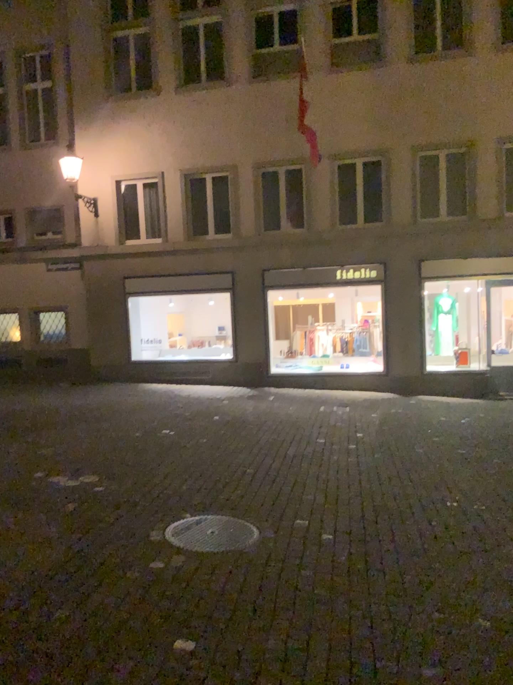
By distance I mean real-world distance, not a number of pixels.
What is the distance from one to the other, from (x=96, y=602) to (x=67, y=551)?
0.69m

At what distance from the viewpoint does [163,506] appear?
4797 millimetres

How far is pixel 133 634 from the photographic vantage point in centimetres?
306

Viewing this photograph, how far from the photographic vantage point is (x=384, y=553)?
418 centimetres

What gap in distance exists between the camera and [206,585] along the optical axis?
3623mm

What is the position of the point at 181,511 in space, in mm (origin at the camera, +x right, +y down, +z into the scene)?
(-609, 1454, 4727)

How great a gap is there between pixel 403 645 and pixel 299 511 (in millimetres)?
1917

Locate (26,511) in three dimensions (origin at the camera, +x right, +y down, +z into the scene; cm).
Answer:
(-179, 138, 448)

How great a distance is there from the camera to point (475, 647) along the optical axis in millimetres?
2998

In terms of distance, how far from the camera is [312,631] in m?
3.14

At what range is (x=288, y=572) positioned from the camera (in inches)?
151

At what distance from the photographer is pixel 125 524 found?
4418 mm

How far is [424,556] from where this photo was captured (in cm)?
416

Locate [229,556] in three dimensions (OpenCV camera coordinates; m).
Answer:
(-0.18, 1.57, 4.06)
